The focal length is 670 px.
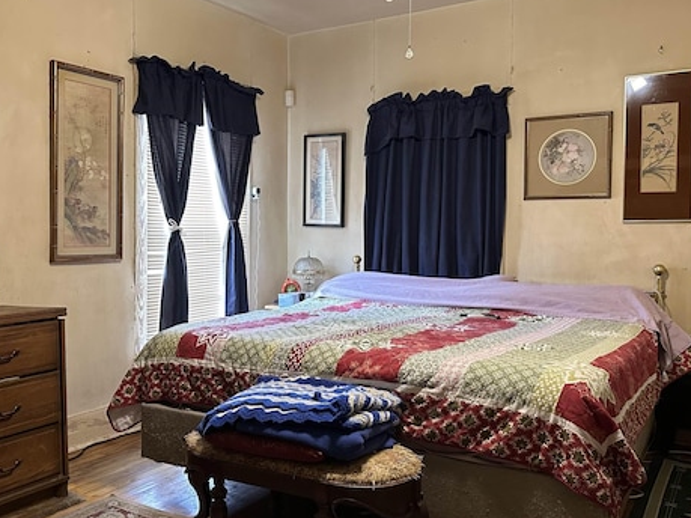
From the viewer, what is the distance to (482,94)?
4.49 meters

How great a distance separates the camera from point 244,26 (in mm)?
4870

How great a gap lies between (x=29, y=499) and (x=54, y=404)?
0.41m

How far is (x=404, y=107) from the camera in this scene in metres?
4.76

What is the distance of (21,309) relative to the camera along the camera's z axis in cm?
284

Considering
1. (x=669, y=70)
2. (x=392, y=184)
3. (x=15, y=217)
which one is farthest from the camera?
(x=392, y=184)

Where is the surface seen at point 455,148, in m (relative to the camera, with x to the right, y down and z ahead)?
(0.74, -0.75, 4.59)

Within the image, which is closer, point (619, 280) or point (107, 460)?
point (107, 460)

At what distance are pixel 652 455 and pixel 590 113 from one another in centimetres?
202

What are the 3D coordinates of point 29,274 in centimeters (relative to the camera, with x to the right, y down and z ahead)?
(-165, 8, 346)

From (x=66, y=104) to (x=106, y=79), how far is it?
32 centimetres

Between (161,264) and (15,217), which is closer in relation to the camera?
(15,217)

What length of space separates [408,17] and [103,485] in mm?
3618

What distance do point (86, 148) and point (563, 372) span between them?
282 cm

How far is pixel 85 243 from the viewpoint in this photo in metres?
3.75

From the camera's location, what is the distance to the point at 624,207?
4.13 meters

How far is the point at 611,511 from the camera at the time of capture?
2072 millimetres

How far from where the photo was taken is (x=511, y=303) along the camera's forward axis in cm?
389

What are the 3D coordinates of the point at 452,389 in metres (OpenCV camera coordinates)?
(0.37, 0.45, 2.33)

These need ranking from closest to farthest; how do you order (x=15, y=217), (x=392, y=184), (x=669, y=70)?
(x=15, y=217), (x=669, y=70), (x=392, y=184)

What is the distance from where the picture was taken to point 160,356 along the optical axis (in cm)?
294

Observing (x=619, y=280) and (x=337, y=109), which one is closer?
(x=619, y=280)

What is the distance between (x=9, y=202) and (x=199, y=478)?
75.3 inches
